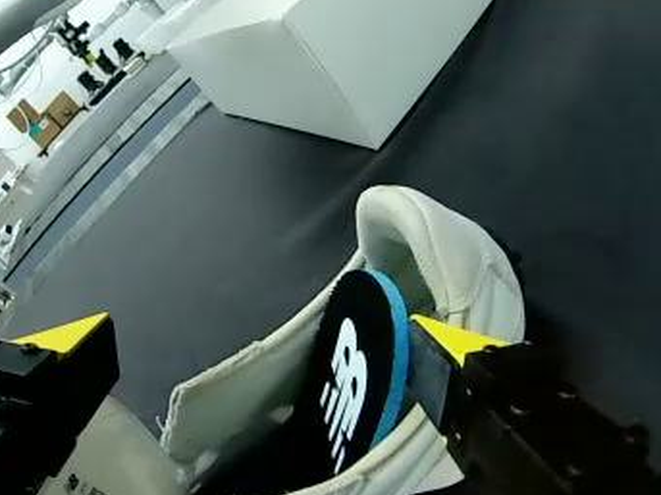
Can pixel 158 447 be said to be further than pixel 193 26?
No

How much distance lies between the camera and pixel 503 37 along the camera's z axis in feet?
1.070

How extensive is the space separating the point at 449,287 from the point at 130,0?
3893mm

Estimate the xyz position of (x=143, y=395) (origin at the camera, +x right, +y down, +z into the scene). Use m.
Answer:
(-0.152, 0.134, 0.306)

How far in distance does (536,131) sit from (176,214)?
1.346 ft

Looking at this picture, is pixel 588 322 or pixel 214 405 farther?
pixel 588 322

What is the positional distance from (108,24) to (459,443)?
3.938 metres

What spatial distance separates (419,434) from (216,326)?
9.22 inches

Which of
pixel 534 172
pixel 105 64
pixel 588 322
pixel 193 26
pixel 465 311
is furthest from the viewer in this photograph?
pixel 105 64

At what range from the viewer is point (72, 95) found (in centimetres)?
332.4

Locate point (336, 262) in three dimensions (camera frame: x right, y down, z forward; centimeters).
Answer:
(0.4, 1.1, 28.9)

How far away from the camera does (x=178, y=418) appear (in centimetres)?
13.1

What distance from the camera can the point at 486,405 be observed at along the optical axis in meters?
0.073

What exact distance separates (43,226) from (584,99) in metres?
1.221

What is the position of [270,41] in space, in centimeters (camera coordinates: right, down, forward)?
(-4.4, -16.0, 28.5)

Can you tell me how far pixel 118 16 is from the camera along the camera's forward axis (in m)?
2.817

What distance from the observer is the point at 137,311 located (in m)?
0.393

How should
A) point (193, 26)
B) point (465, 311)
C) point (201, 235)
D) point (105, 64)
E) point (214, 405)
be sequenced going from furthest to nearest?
1. point (105, 64)
2. point (193, 26)
3. point (201, 235)
4. point (214, 405)
5. point (465, 311)

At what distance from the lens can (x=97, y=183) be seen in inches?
35.18

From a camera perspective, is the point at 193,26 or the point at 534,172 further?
the point at 193,26

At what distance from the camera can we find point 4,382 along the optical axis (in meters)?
0.059

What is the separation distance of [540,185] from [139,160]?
2.398 feet

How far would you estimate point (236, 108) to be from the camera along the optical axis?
529 millimetres
